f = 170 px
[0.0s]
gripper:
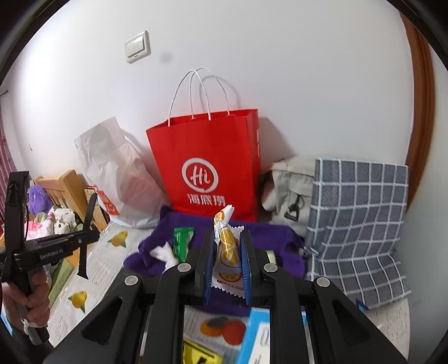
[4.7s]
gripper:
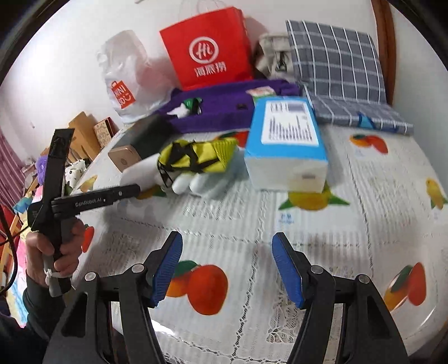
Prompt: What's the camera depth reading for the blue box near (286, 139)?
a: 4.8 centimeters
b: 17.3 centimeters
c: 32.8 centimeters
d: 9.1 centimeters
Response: b

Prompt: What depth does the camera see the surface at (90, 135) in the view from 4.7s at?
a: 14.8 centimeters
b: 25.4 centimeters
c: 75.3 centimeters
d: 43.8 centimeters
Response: c

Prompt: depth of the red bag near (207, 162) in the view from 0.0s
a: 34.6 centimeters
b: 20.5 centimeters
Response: a

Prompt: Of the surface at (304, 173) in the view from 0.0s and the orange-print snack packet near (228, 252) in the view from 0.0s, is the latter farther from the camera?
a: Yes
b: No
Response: b

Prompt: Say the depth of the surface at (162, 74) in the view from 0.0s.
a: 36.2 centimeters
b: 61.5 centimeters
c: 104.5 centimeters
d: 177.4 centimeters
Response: a

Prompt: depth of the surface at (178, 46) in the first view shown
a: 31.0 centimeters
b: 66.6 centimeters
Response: a

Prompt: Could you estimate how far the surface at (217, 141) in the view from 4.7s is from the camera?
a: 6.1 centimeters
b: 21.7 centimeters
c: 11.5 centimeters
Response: b

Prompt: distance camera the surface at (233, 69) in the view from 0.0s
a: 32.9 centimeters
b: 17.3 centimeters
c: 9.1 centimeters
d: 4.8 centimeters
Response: a

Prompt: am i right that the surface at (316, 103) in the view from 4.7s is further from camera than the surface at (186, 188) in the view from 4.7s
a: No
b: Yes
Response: b

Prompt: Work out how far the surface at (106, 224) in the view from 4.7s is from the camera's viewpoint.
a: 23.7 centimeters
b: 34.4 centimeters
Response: a

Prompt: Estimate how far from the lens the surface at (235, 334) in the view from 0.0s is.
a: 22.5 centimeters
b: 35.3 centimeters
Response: a

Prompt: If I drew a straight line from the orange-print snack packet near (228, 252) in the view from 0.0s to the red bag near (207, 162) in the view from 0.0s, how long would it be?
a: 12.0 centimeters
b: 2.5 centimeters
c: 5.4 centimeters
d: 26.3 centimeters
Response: d

